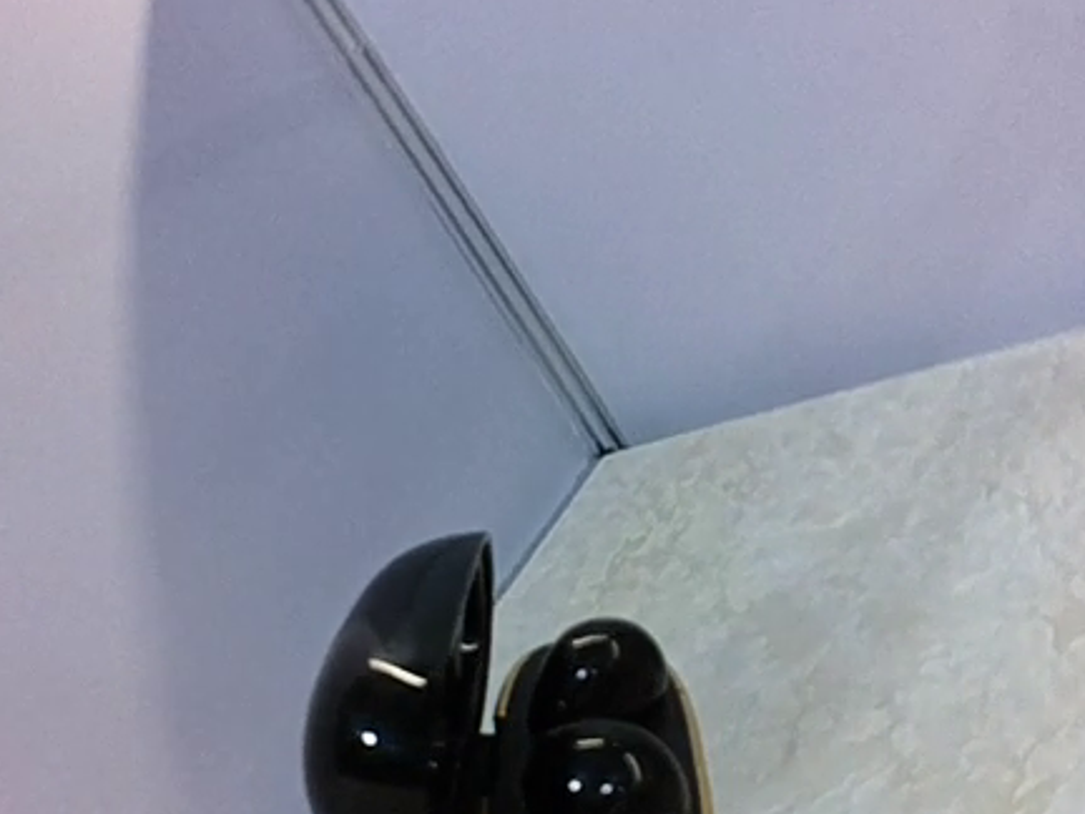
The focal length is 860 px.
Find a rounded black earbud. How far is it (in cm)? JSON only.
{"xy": [606, 672], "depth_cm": 9.1}
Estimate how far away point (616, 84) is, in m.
0.74
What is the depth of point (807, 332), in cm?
81.6
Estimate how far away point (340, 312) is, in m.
0.77
